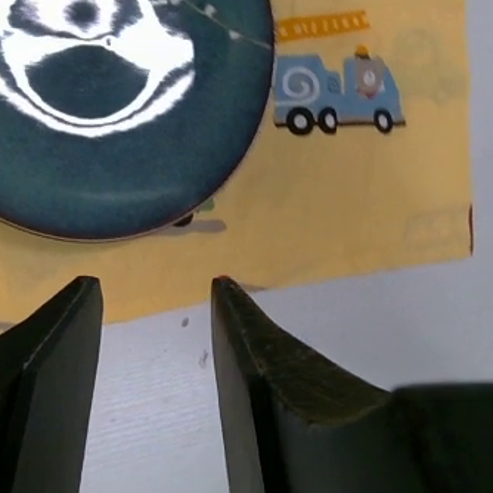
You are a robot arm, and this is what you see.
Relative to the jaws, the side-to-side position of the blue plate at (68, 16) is five centimetres to the left.
